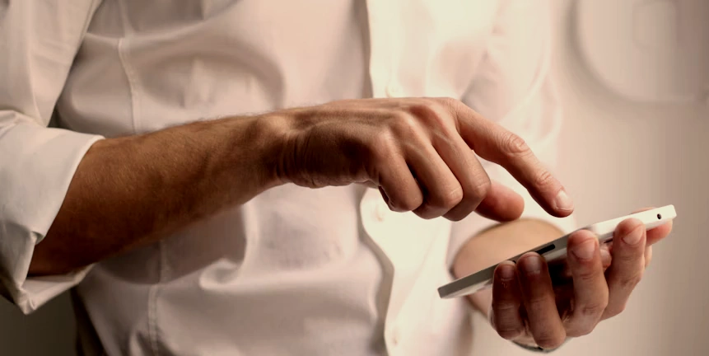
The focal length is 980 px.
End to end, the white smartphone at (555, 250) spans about 0.130 m.
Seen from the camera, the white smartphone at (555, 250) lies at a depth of 0.505 m.
